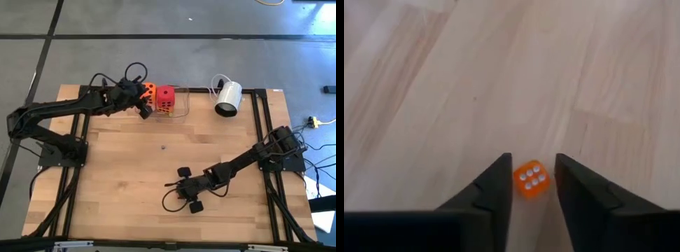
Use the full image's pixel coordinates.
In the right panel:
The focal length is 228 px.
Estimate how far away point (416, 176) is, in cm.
11.6
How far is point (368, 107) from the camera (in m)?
0.130
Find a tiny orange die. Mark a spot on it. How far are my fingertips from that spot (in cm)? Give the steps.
Where the fingertips would meet: pixel (537, 163), depth: about 10.9 cm
Tiny orange die: pixel (530, 176), depth: about 11.0 cm
Forward = object depth - fingertip depth = 11.0 - 10.9 = 0.1 cm
Right of the fingertips: about -0.3 cm
Down from the fingertips: about 0.6 cm
Distance = sqrt(forward^2 + right^2 + down^2) = sqrt(0.1^2 + (-0.3)^2 + 0.6^2) = 0.7 cm
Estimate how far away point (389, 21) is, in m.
0.153
